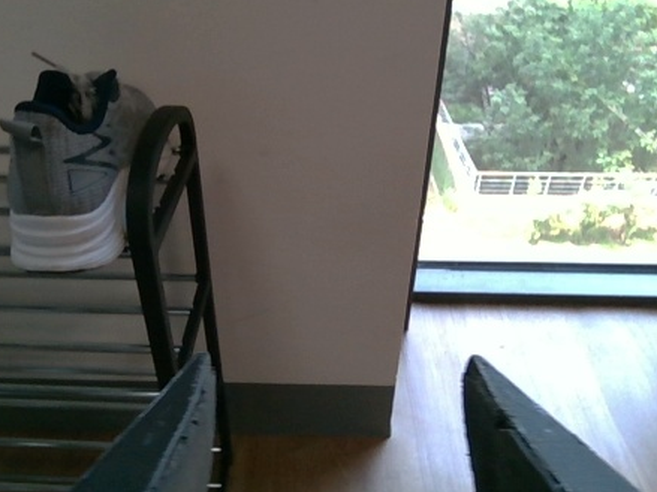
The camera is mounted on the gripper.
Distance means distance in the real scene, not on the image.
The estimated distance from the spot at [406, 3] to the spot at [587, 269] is 0.906m.
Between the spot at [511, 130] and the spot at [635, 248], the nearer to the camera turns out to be the spot at [511, 130].
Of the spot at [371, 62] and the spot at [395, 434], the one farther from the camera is the spot at [395, 434].
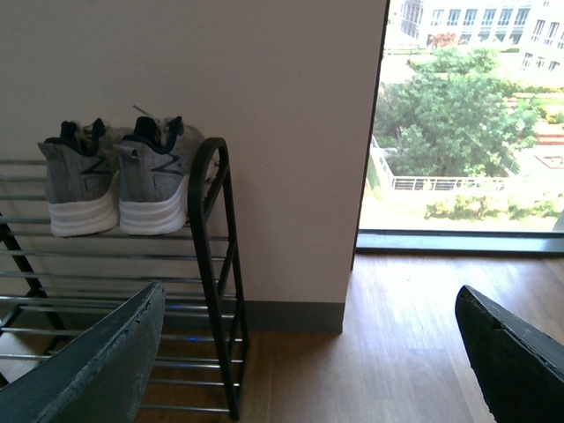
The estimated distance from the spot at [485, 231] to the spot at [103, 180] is 1.227m.
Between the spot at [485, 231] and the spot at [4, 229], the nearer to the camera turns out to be the spot at [4, 229].
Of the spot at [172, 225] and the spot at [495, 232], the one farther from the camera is the spot at [495, 232].
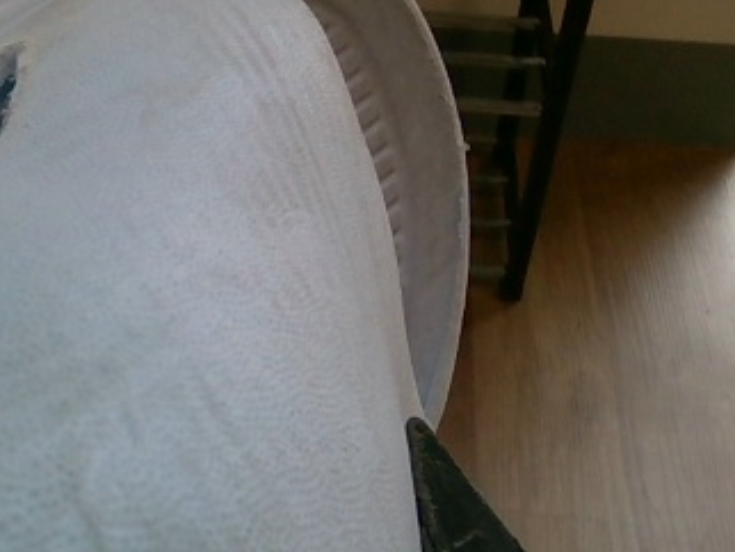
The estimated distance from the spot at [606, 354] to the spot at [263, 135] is 0.672m.
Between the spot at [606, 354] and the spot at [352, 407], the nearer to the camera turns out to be the spot at [352, 407].
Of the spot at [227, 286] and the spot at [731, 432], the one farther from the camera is the spot at [731, 432].
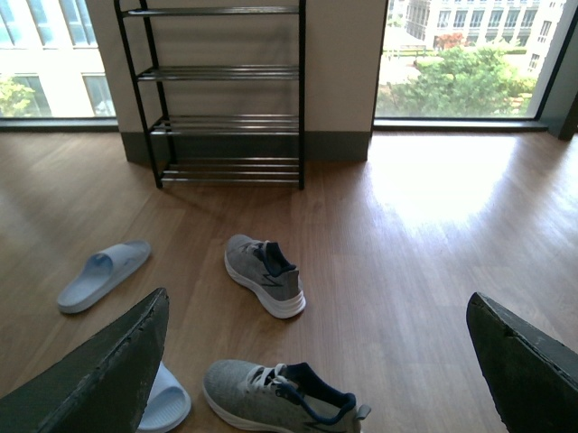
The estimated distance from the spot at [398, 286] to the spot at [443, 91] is 1.298m.
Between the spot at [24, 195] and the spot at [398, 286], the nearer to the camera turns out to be the spot at [398, 286].
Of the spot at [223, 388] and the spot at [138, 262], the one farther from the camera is the spot at [138, 262].
